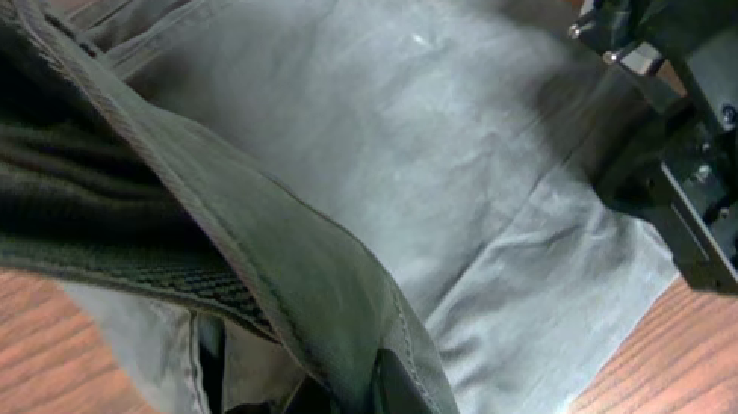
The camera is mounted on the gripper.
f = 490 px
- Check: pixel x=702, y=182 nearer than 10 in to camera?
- yes
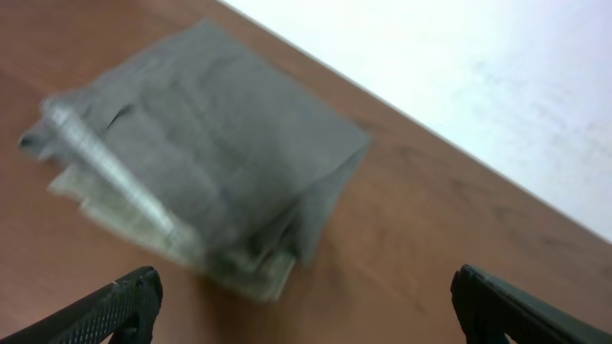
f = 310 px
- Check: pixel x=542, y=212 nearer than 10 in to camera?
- no
